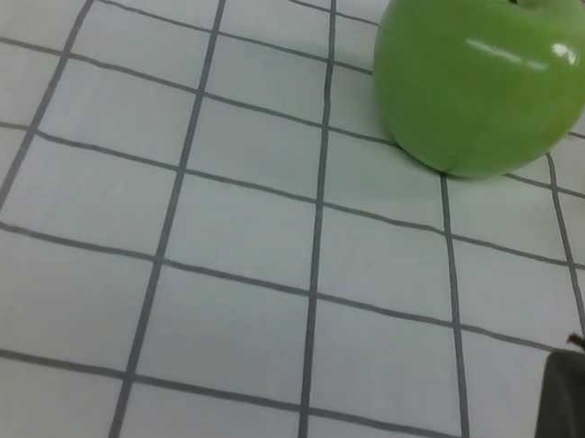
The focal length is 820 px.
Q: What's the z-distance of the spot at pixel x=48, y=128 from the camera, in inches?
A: 10.5
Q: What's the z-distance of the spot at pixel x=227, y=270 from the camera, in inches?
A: 9.8
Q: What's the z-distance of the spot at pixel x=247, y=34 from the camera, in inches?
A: 13.0
